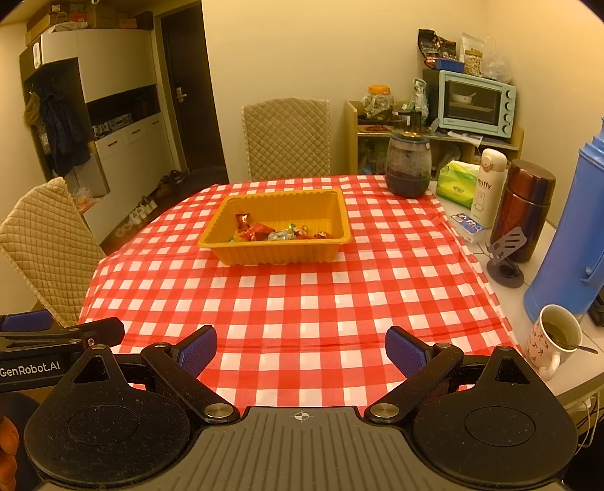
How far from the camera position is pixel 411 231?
585 millimetres

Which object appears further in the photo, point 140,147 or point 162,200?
point 162,200

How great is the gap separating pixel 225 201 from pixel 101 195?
214.0 cm

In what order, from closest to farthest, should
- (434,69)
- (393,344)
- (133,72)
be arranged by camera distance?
(393,344) → (434,69) → (133,72)

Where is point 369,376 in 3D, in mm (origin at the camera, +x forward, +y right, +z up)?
(340, 89, -151)

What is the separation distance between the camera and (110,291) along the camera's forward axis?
509mm

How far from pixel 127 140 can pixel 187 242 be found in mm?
2393

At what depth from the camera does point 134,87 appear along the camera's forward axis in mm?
2134

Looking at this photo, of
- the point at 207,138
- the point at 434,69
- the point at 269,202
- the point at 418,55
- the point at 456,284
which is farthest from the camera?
the point at 207,138

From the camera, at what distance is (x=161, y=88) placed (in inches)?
99.96

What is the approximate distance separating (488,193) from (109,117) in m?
3.045

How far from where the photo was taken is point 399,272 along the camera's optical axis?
0.490 metres

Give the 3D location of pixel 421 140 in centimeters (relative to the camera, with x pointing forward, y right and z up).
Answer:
(63.3, 30.7, 31.0)

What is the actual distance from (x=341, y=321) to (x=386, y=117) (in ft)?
4.039

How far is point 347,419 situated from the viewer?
5.4 centimetres

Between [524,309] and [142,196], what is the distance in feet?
10.066

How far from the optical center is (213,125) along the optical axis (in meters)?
2.949

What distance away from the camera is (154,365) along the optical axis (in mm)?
74

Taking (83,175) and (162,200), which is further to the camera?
(162,200)

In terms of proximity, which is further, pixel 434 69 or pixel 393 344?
pixel 434 69

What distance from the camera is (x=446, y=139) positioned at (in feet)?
3.641

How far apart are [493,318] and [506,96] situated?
1.303 metres

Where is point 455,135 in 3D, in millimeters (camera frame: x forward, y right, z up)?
(1122, 742, 607)
